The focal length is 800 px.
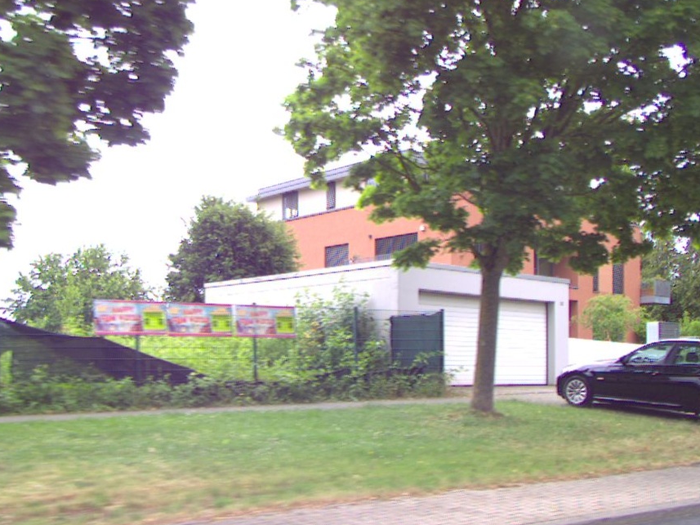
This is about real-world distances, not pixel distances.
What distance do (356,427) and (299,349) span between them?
8013 millimetres

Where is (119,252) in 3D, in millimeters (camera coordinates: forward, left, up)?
(57943, 16988, 766)

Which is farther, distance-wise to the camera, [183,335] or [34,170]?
[183,335]

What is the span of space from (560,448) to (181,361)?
7.12m

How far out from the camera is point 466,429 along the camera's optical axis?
1119 centimetres

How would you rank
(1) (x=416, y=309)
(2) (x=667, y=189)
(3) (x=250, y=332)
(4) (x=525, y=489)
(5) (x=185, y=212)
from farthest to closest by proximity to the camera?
(5) (x=185, y=212) > (1) (x=416, y=309) > (3) (x=250, y=332) > (2) (x=667, y=189) > (4) (x=525, y=489)

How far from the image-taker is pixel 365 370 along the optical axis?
17248 millimetres

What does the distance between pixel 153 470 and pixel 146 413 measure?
338 centimetres

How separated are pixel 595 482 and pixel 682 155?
9.54 meters

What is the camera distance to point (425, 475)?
794cm

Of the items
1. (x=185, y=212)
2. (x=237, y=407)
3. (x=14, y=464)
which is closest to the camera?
(x=14, y=464)

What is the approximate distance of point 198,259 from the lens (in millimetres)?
26490

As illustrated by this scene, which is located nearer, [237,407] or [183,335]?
[237,407]

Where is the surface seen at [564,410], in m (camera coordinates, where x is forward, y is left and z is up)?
(13.76, -3.45, -2.36)

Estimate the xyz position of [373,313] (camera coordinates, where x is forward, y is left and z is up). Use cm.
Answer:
(2063, -54, -126)

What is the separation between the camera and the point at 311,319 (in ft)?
67.2

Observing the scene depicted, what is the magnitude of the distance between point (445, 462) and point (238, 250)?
62.5ft

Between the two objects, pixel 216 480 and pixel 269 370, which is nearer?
pixel 216 480

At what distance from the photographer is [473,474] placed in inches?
322

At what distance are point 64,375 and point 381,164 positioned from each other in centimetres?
752

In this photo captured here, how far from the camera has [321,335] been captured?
816 inches

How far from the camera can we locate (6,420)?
9.67 meters

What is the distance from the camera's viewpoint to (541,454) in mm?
9491
